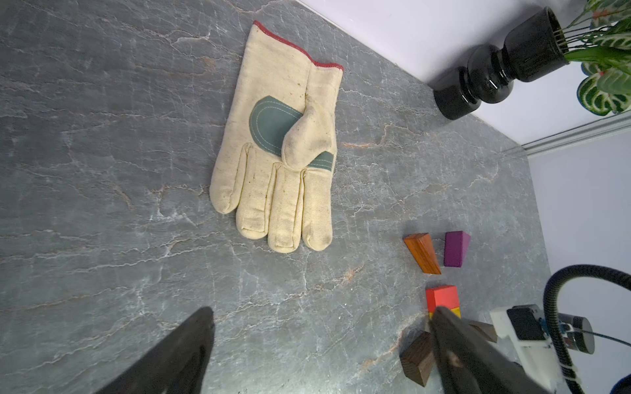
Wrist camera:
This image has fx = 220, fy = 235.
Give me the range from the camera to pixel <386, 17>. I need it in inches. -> 14.8 in.
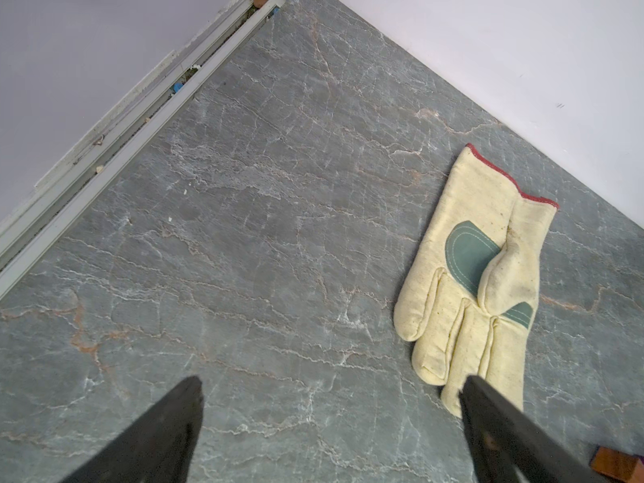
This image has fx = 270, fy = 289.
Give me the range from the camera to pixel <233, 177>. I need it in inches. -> 9.3 in.
